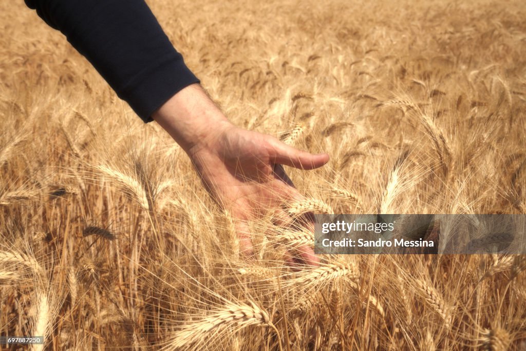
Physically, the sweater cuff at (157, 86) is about 9.0 centimetres in length.
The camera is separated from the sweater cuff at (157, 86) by 60.5 centimetres.
